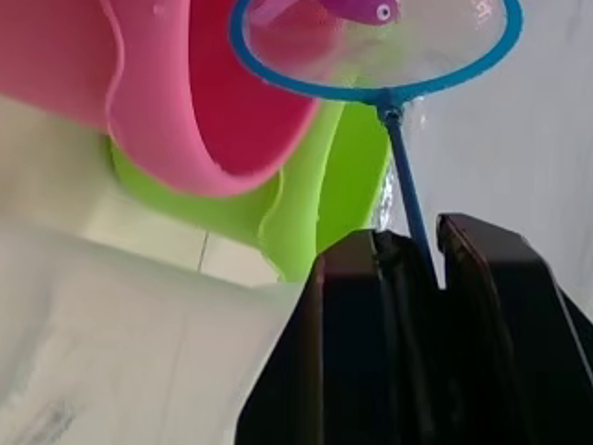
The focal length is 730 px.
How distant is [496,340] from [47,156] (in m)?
0.238

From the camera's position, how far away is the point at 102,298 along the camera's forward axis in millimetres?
214

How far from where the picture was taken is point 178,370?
199 mm

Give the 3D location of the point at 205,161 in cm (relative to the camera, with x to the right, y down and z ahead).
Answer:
(-2.1, -1.4, 17.3)

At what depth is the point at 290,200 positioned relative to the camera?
267mm

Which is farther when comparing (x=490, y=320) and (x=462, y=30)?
(x=462, y=30)

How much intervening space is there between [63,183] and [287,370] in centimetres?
23.7

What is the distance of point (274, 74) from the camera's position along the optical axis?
150 millimetres

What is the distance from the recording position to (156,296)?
0.213 meters

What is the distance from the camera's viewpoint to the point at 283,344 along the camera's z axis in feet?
0.227

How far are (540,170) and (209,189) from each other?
60.4 centimetres

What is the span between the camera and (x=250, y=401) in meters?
0.066

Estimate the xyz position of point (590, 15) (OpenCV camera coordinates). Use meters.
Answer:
(0.292, -0.206, 0.699)

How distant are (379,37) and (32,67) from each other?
8.2cm

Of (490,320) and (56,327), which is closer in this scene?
(490,320)

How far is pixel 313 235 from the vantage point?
0.912 ft

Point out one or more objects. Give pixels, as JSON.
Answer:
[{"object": "net", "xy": [377, 10]}]
